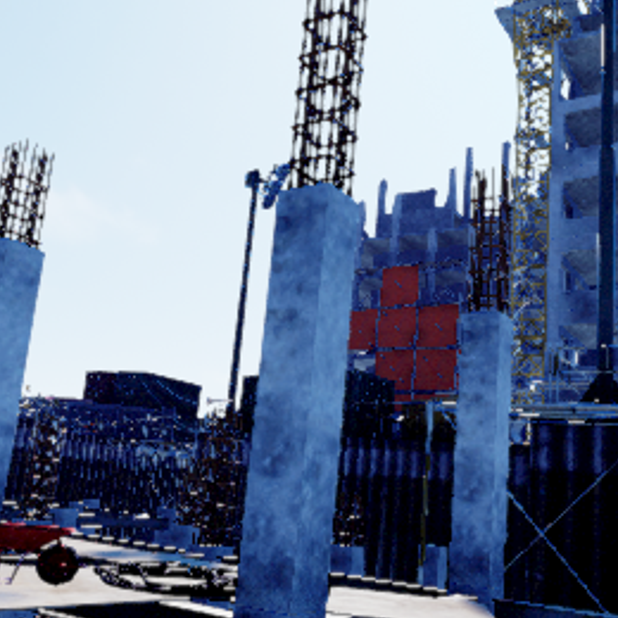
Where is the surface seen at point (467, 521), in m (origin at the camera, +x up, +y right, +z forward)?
(-3.11, 2.28, 10.90)

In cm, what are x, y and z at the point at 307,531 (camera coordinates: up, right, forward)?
(-202, -1, 677)

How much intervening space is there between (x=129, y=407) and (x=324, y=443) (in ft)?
144

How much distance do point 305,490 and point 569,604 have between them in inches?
374

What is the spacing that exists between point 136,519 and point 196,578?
1798 cm

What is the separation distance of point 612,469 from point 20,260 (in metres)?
11.1

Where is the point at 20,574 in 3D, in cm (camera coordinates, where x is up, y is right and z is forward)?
(-282, -304, 788)

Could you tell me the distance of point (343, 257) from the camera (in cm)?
759

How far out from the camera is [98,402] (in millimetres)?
53006

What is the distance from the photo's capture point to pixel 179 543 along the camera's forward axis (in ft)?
65.3

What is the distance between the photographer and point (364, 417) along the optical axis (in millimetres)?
26696

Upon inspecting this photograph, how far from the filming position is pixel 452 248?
75.8 meters

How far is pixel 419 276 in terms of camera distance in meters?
70.0

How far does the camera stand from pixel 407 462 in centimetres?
2519

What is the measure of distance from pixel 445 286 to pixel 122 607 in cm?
6924

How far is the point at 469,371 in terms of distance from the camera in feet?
37.7

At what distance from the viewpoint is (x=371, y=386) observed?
28.8 meters

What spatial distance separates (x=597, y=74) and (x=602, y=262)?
1380 inches
